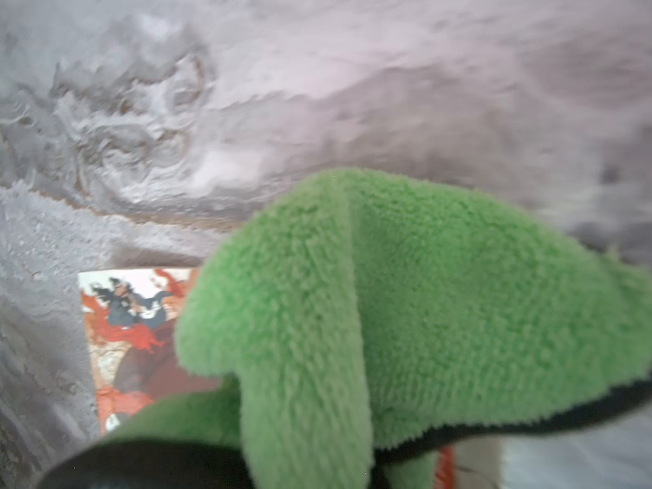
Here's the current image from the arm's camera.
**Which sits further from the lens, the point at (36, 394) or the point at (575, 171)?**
point at (36, 394)

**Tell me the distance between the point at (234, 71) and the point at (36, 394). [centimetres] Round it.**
25

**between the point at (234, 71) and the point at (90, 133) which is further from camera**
point at (90, 133)

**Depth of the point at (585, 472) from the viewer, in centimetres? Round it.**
9

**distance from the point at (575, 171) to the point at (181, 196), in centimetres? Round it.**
14

